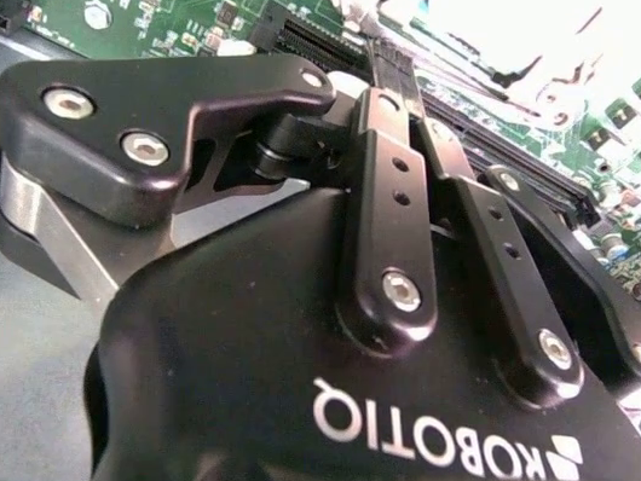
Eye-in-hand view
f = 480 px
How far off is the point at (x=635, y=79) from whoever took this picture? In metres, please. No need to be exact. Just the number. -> 0.15
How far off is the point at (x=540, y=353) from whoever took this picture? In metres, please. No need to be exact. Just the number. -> 0.07
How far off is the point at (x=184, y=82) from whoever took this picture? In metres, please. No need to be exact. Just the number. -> 0.08
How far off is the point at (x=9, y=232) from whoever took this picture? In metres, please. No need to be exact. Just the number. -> 0.08
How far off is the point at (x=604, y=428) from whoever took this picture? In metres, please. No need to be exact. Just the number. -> 0.07
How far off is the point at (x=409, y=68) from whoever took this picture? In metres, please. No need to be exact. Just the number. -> 0.14
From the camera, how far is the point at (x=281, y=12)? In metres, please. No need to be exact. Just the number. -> 0.14
